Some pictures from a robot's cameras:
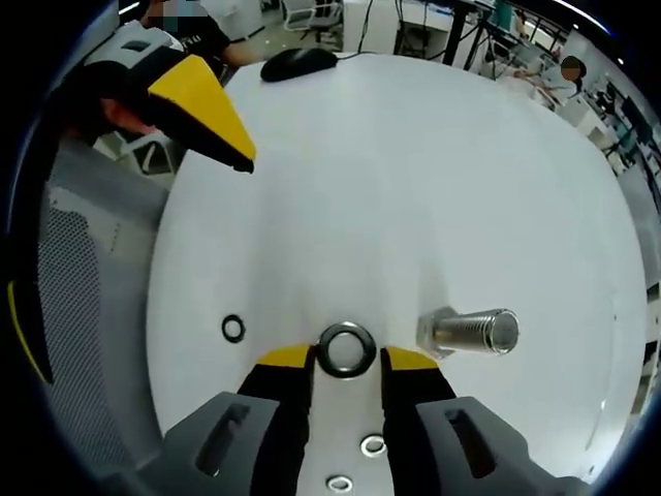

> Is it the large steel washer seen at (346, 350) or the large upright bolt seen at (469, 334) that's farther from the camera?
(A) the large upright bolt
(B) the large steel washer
B
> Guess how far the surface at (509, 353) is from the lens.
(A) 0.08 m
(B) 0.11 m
B
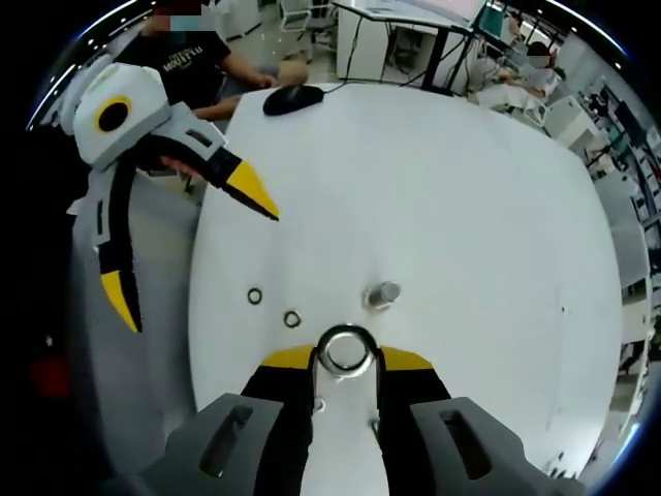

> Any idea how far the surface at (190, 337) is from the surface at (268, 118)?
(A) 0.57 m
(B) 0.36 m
B
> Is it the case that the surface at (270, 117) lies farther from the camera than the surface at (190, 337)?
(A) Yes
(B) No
A
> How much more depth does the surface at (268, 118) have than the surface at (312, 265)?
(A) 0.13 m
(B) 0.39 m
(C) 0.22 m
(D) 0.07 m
D
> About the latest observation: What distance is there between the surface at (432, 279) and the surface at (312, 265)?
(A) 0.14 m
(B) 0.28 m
A
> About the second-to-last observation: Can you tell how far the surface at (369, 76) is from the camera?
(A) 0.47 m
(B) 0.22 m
B
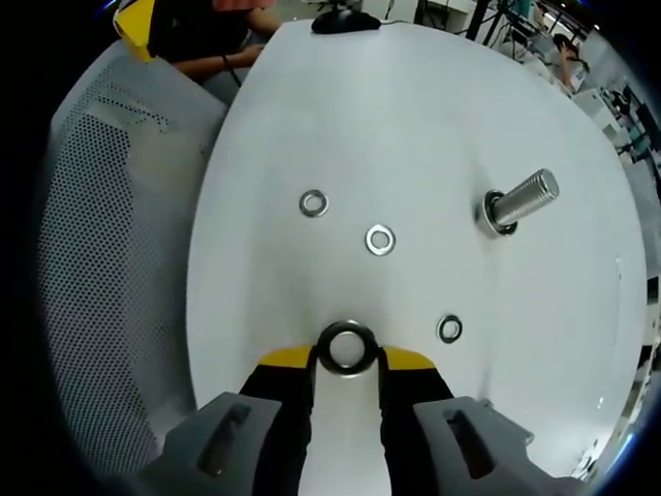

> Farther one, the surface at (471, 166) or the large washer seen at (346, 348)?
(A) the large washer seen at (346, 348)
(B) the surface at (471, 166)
B
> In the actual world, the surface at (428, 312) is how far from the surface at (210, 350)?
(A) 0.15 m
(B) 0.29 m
A
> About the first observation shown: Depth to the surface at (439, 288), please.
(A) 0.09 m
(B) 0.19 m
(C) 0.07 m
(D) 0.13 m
D
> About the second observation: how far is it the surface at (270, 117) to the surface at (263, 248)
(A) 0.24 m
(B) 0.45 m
A
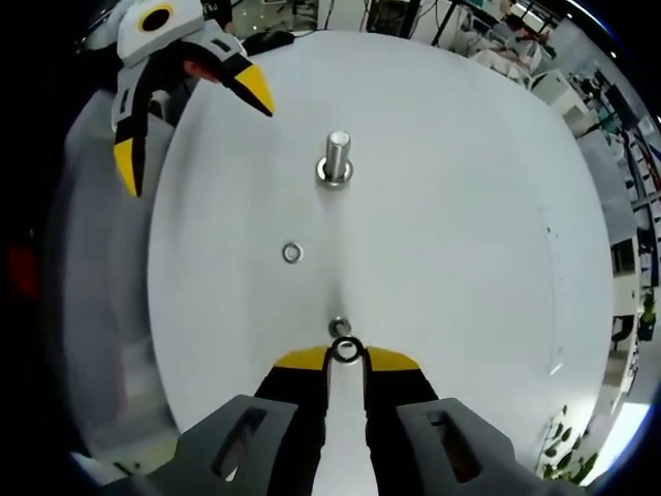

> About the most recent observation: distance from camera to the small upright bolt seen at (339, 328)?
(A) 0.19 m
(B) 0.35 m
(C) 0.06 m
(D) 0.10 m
A
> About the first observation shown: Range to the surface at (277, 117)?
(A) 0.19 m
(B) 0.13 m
A
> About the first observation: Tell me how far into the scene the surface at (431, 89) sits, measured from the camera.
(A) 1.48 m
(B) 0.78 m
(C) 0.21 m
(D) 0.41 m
C
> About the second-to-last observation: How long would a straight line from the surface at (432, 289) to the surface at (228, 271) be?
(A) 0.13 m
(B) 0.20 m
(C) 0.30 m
A
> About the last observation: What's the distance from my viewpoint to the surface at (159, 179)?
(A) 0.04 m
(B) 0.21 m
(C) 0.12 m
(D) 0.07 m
B
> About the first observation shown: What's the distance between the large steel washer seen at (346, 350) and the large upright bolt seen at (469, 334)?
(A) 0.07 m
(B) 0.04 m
A
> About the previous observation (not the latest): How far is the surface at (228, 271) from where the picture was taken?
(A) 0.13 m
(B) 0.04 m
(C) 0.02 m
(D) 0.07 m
A
